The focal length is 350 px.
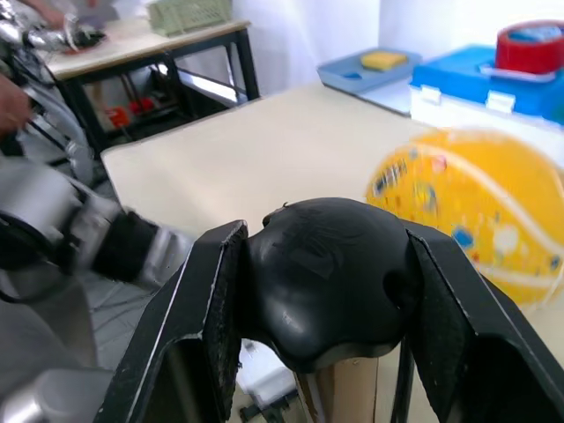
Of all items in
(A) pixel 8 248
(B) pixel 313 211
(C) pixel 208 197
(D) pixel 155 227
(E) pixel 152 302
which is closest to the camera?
(E) pixel 152 302

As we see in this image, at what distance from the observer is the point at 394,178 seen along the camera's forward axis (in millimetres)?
275

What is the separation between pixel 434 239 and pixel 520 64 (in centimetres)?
58.5

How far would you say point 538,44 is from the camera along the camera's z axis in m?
0.491

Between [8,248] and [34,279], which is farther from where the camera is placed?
[34,279]

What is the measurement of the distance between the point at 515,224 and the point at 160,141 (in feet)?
2.220

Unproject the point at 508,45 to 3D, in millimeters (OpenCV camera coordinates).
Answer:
(341, -245, 519)

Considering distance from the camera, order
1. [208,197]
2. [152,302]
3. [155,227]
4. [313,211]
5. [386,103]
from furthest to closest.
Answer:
1. [386,103]
2. [208,197]
3. [155,227]
4. [313,211]
5. [152,302]

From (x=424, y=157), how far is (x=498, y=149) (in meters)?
0.051

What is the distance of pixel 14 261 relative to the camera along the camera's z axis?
24.7 cm

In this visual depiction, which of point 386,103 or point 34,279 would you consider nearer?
point 34,279

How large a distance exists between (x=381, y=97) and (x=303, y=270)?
743 mm

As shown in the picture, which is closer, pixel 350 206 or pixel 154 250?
pixel 350 206

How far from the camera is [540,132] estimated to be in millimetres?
463

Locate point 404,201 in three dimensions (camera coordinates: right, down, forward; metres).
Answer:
(0.091, -0.005, 0.260)

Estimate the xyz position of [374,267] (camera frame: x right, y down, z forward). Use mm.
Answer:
(19, 13, 72)

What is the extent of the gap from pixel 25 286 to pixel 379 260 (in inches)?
13.63

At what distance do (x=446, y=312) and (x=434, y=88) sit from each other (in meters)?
0.597

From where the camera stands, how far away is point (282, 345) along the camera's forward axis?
0.067m

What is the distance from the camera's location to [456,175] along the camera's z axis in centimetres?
24.2

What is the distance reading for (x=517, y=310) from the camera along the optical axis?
61 mm

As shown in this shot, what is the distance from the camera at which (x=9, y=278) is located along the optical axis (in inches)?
11.62

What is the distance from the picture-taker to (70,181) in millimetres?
276
